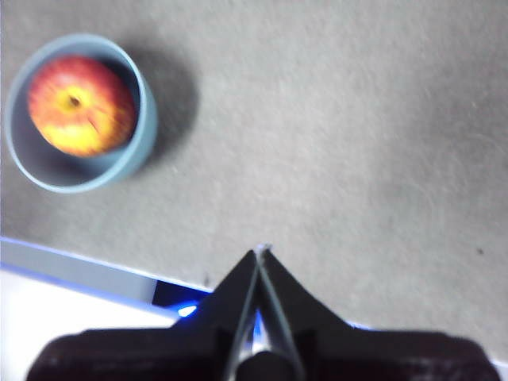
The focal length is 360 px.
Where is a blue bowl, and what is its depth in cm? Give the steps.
Location: (60, 172)
Endpoints: (6, 139), (148, 86)
Span in pixels = sqrt((148 - 6)^2 + (139 - 86)^2) = 152 px
Actual span ≈ 12.3 cm
Distance from the camera = focal length * actual span / span in pixels = 360 * 12.3 / 152 = 29.1 cm
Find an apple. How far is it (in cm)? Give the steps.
Location: (80, 102)
Endpoints: (40, 132), (120, 79)
Span in pixels = sqrt((120 - 40)^2 + (132 - 79)^2) = 96 px
Actual span ≈ 7.1 cm
Distance from the camera = focal length * actual span / span in pixels = 360 * 7.1 / 96 = 26.6 cm
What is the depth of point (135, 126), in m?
0.306
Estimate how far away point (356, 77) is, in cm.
29.3
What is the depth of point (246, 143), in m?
0.306
